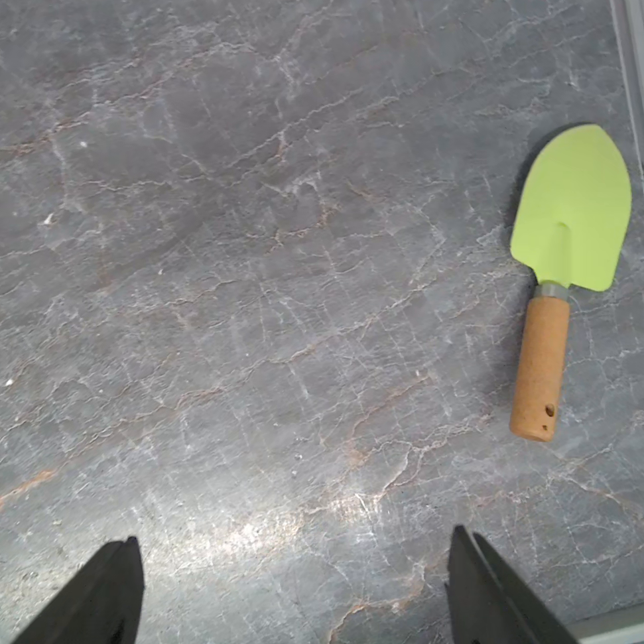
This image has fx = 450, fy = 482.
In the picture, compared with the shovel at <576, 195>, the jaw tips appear lower.
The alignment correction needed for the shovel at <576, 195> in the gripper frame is 18.2 centimetres right and 3.0 centimetres up.
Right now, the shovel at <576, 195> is 29.2 centimetres from the gripper tips.
